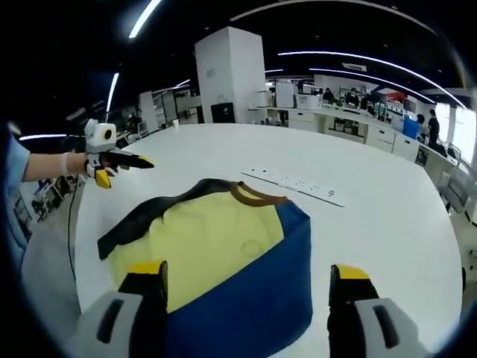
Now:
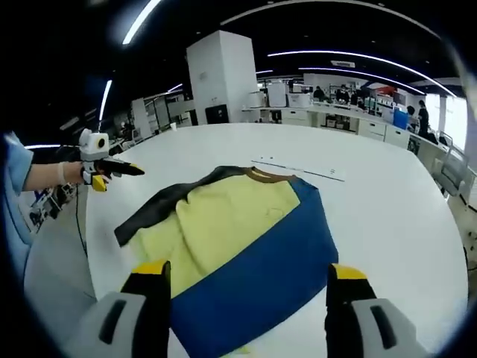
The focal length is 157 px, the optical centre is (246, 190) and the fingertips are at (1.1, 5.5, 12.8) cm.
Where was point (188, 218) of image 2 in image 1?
[161, 241]
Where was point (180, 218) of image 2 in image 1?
[152, 241]
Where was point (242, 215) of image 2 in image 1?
[217, 243]
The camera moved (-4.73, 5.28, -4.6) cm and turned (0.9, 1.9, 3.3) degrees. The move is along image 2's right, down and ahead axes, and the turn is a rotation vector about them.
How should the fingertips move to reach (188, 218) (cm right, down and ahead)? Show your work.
In image 1: (161, 241)
Lens distortion: too large to triangulate
Estimated depth ≈ 28.0 cm
Right of the camera ≈ -10.8 cm
Down from the camera ≈ 5.2 cm
Offset = (right, down, depth) - fingertips = (-10.8, 5.2, 28.0) - (1.1, 5.5, 12.8) = (-11.9, -0.3, 15.2) cm
Would the fingertips close on that exact spot? no
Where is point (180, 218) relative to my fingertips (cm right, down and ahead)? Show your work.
In image 1: (152, 241)
Lens distortion: too large to triangulate
Estimated depth ≈ 27.5 cm
Right of the camera ≈ -12.4 cm
Down from the camera ≈ 5.3 cm
Offset = (right, down, depth) - fingertips = (-12.4, 5.3, 27.5) - (1.1, 5.5, 12.8) = (-13.5, -0.2, 14.7) cm
Would the fingertips close on that exact spot? no
